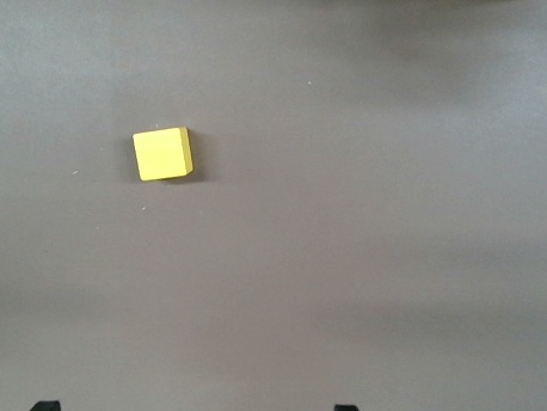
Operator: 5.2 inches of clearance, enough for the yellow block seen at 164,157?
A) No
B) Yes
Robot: B
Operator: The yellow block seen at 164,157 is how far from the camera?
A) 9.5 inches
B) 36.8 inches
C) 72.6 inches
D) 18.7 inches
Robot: D
